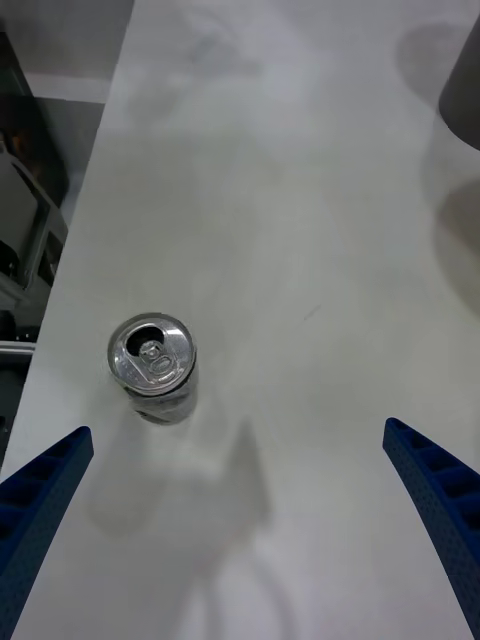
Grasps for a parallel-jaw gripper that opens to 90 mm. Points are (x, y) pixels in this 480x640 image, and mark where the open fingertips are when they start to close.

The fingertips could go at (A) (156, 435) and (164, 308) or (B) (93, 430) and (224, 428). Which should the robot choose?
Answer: A

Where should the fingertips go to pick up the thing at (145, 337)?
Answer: [[100, 386], [208, 350]]

